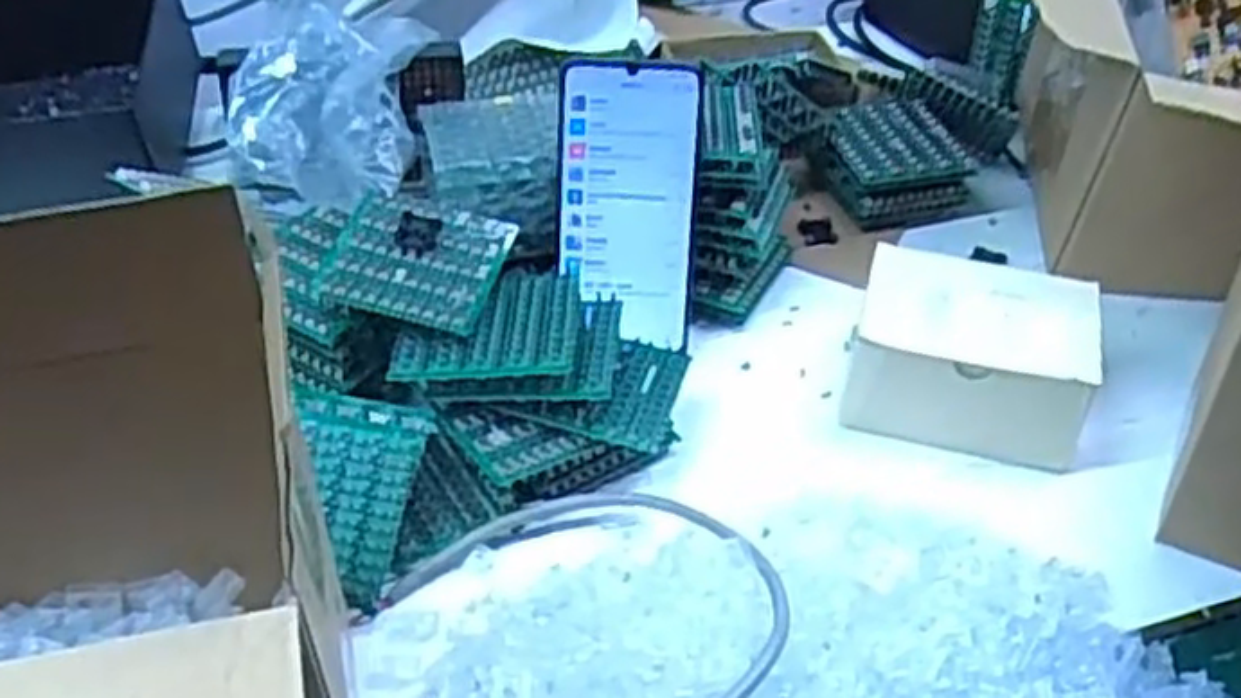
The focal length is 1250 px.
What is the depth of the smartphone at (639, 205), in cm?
68.3
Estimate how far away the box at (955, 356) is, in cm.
66.8
